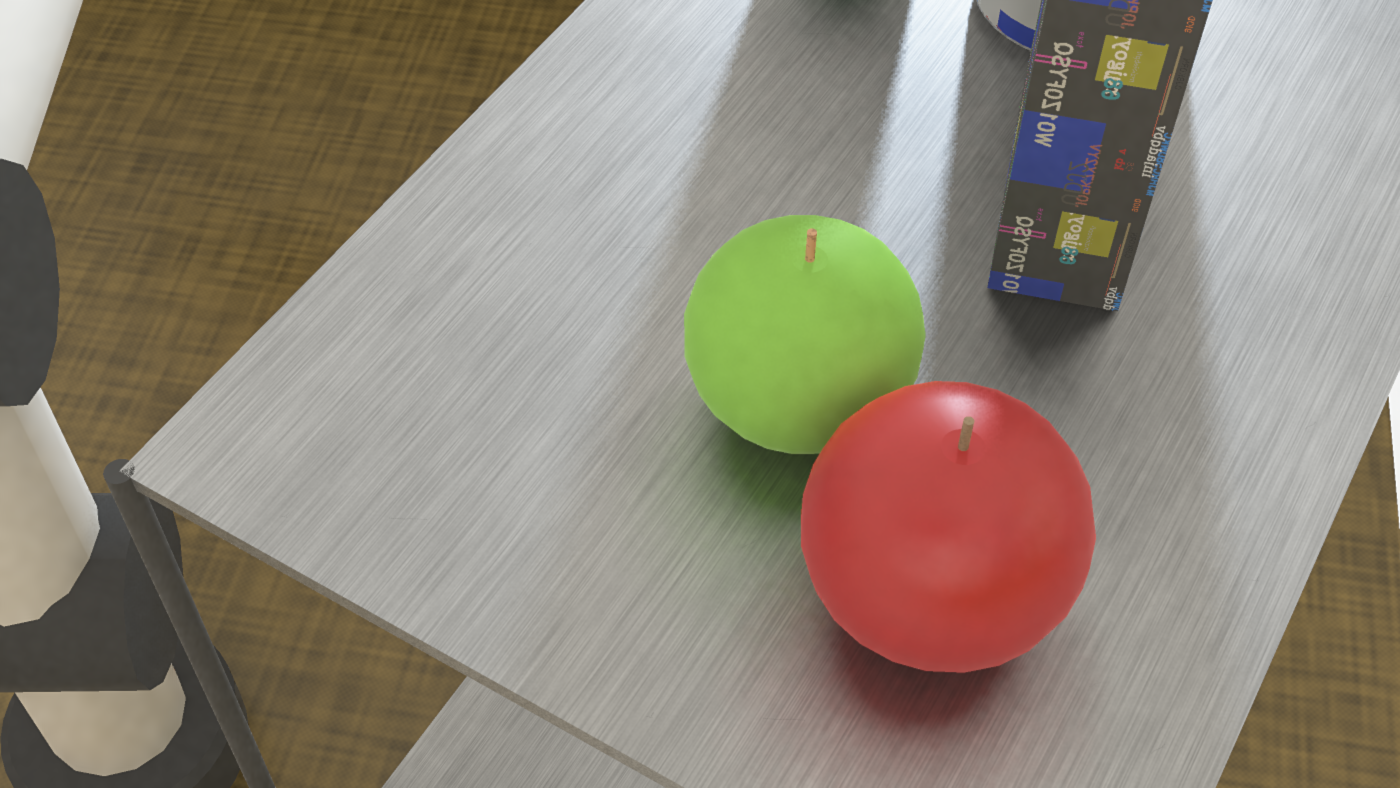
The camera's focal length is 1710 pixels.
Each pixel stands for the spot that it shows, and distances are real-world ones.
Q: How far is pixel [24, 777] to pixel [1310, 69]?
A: 57.0cm
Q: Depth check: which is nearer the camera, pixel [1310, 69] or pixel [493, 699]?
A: pixel [1310, 69]
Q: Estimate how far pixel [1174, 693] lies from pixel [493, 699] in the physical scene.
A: 39.5cm
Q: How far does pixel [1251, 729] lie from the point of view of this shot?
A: 76.1cm
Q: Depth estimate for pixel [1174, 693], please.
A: 43.4cm
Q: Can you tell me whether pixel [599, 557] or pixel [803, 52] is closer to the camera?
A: pixel [599, 557]
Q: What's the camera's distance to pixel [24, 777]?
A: 70.6cm
